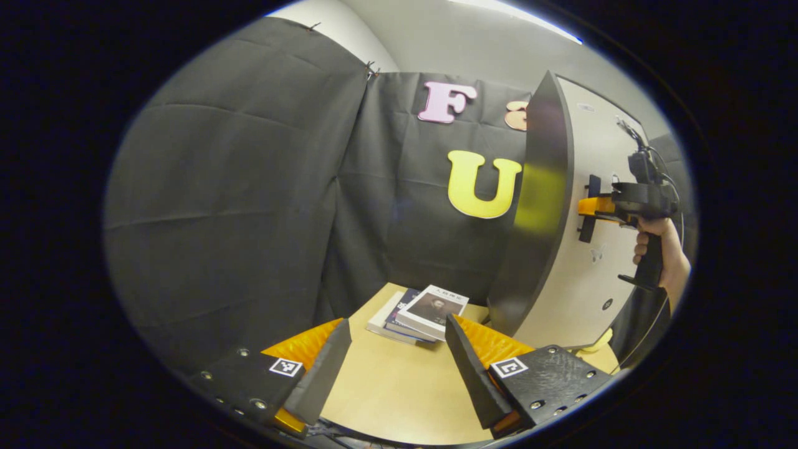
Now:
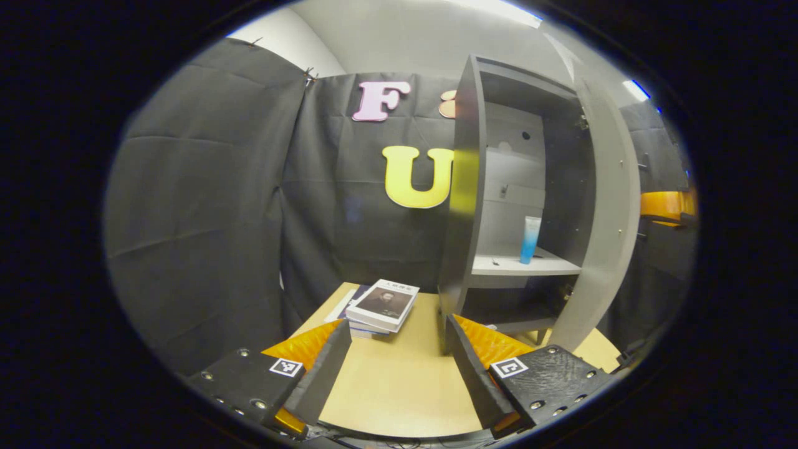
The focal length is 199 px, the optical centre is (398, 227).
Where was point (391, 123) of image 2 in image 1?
[457, 126]
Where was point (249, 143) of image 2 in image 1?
[309, 128]
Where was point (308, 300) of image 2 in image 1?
[346, 297]
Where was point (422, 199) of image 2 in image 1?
[484, 209]
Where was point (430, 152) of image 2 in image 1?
[495, 161]
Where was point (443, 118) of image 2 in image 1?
[509, 129]
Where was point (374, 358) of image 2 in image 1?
[414, 365]
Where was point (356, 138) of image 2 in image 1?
[421, 137]
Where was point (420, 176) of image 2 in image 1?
[484, 184]
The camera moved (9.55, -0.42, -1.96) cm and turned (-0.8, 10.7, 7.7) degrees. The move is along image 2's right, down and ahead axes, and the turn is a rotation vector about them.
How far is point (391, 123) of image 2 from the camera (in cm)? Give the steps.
Same point in image 1: (457, 126)
Lens distortion: too large to triangulate
Depth by eye ≈ 91.9 cm
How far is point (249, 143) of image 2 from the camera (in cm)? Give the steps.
Same point in image 1: (309, 128)
Lens distortion: too large to triangulate
Depth by eye ≈ 59.5 cm
